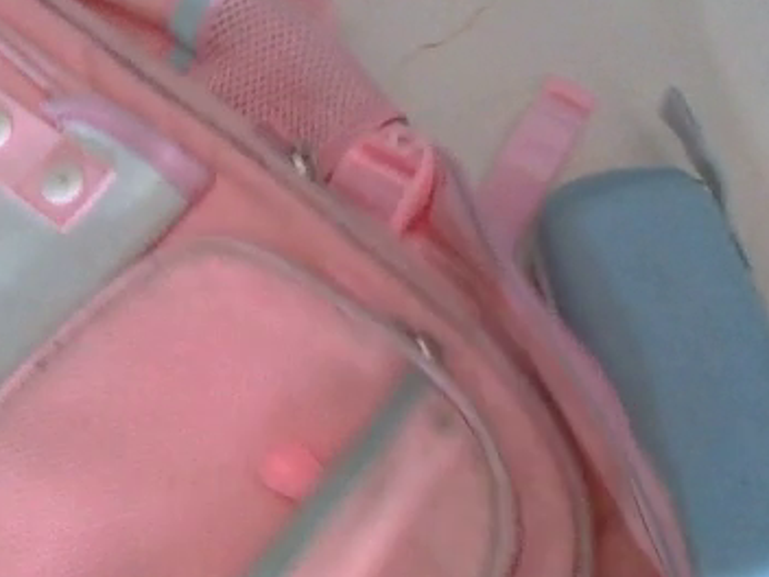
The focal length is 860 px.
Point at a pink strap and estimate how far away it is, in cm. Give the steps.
Pixel: (538, 147)
Opposite edges: (504, 145), (556, 174)
Apparent size = √((556 − 504)² + (174 − 145)²) = 60 px
Actual size ≈ 2.6 cm
Depth = focal length × actual size ÷ apparent size = 860 × 2.6 ÷ 60 = 37.3 cm
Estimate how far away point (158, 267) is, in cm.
27.2
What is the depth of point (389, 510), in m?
0.244
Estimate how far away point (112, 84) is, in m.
0.302
